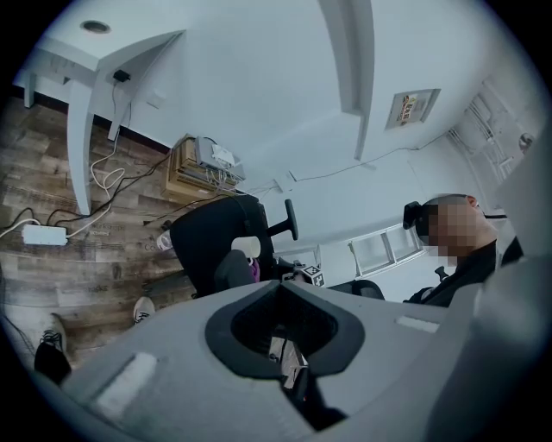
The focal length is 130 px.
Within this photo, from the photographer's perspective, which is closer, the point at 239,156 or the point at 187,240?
the point at 187,240

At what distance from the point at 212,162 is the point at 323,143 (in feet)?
3.10

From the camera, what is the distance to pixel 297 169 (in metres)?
1.34

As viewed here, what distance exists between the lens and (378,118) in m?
0.70

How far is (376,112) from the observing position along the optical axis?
25.54 inches

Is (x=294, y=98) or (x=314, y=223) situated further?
(x=314, y=223)

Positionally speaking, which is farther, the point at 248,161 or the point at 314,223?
the point at 314,223

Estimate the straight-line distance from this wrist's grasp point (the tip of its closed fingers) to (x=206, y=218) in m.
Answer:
0.40

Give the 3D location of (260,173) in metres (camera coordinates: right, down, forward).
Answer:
(-0.178, -0.441, 1.262)

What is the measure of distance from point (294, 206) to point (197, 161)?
45.33 inches

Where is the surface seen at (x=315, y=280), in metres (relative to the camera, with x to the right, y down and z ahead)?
(0.139, 0.236, 0.452)

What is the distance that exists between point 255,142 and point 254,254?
2.815ft

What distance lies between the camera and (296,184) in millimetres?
1565

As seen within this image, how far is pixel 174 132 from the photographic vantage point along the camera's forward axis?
2.062ft

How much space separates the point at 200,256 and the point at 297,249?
1106 mm

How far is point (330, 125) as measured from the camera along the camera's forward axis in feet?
2.94

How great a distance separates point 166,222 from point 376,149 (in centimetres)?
190.6

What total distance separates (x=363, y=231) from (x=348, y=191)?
48.7 cm

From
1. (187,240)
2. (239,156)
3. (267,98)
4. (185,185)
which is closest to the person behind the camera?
(187,240)

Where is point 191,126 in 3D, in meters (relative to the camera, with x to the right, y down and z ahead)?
(-0.547, -0.578, 0.644)

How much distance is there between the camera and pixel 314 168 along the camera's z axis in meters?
1.38

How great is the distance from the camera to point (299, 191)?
5.091 ft

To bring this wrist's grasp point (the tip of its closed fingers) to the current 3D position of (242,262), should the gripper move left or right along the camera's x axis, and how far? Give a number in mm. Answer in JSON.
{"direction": "left", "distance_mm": 69}

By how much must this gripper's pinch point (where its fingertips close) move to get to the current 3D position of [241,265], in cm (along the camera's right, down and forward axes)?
(-7.0, 3.0, 10.5)

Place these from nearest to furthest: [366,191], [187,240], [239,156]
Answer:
[187,240] < [239,156] < [366,191]

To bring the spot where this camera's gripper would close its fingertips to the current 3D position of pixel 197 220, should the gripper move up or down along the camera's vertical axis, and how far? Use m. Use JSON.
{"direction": "up", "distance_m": 0.043}

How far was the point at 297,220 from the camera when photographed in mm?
1562
